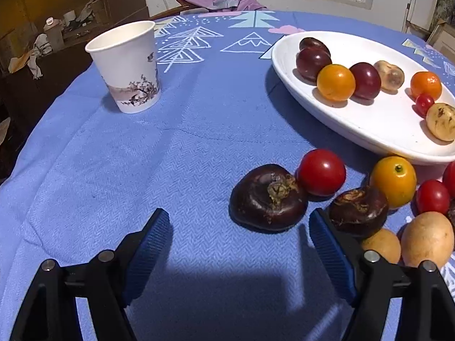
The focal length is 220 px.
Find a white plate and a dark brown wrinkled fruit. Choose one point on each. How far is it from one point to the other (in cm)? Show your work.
White plate: pixel (386, 127), depth ~ 17.9 cm
Dark brown wrinkled fruit: pixel (269, 201), depth ~ 12.3 cm
Difference in the image plane ~ 13.7 cm
Depth difference = 17.9 - 12.3 = 5.6 cm
Distance = sqrt(difference in the image plane**2 + depth difference**2) = sqrt(13.7**2 + 5.6**2) = 14.8 cm
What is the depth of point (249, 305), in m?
0.101
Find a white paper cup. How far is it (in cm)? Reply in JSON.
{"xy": [123, 53], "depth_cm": 15.8}
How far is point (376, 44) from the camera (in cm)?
26.5
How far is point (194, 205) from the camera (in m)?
0.143
